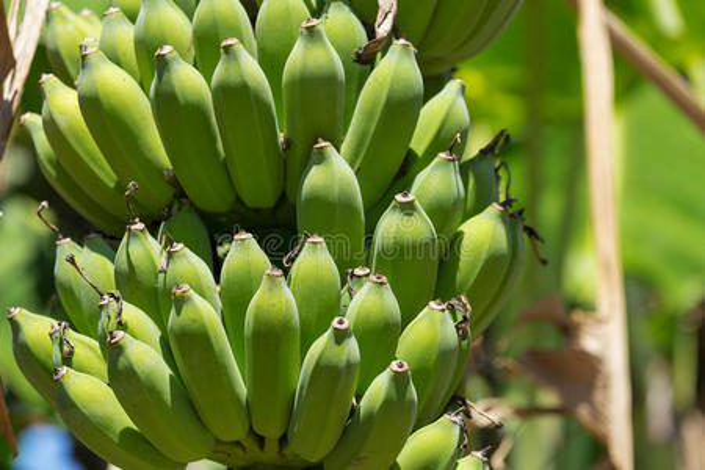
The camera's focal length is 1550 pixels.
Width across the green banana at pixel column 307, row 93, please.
I'd say 38 mm.
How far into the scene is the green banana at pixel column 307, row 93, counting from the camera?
I'd say 944 mm.
